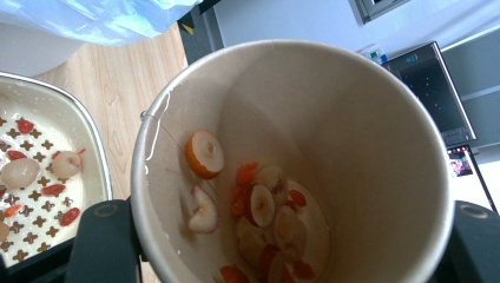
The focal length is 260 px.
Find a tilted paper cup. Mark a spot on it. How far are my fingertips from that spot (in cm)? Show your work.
Where the fingertips would meet: pixel (269, 156), depth ~ 11.2 cm
Tilted paper cup: pixel (289, 159), depth ~ 13.0 cm
Ahead = object depth - fingertip depth = 13.0 - 11.2 = 1.8 cm
Right of the fingertips ~ 1.1 cm
Down from the fingertips ~ 0.3 cm
Distance = sqrt(ahead**2 + right**2 + down**2) = sqrt(1.8**2 + 1.1**2 + 0.3**2) = 2.1 cm
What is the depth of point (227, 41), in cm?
169.8
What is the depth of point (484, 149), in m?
1.509
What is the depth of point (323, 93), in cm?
9.6
